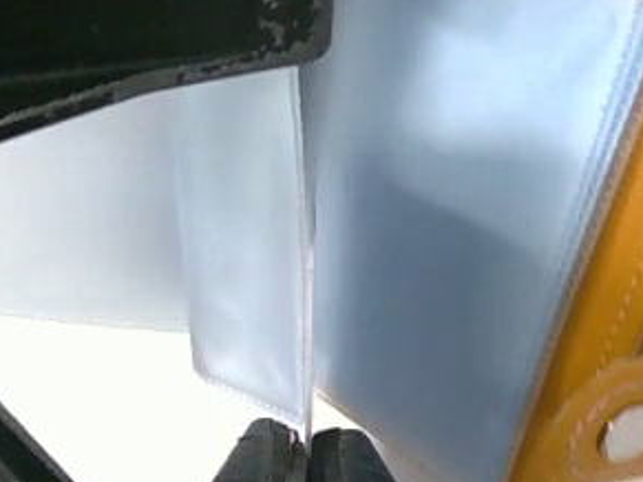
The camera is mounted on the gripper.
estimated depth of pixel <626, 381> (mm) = 124
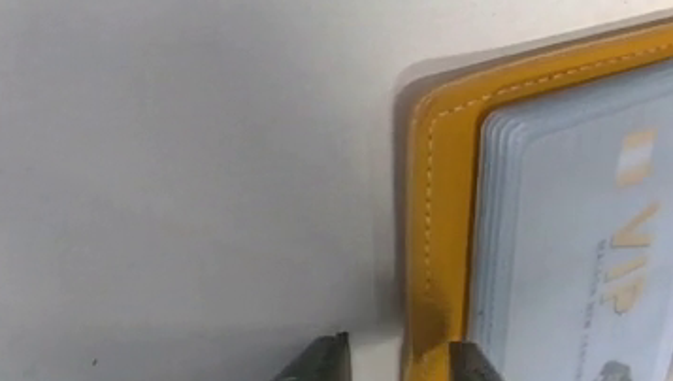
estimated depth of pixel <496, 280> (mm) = 145
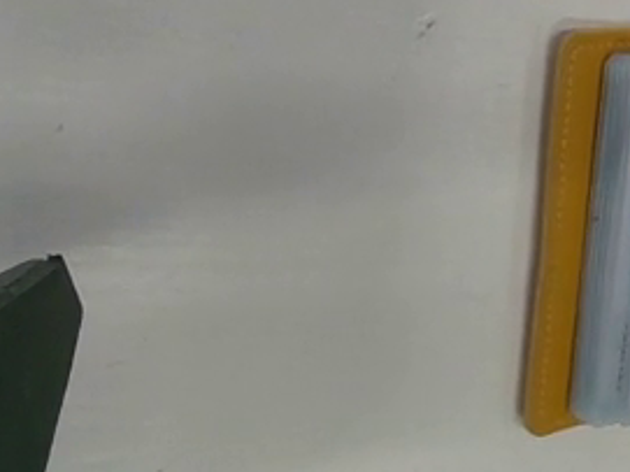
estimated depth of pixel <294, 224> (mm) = 223
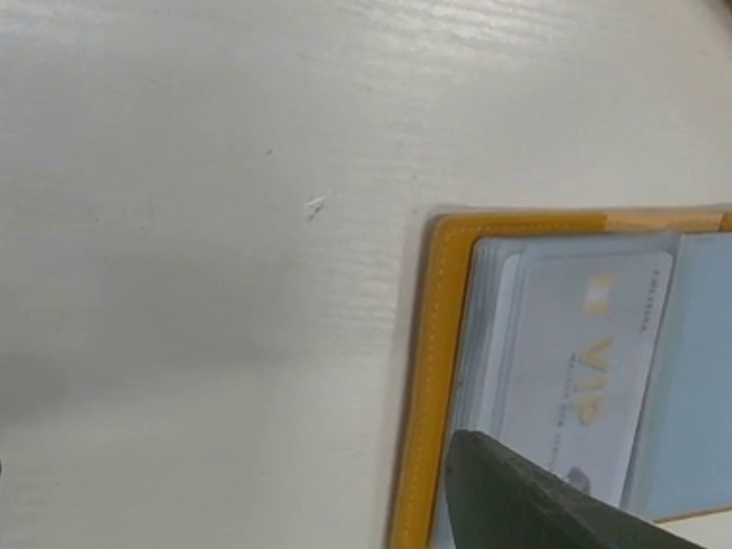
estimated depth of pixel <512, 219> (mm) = 232
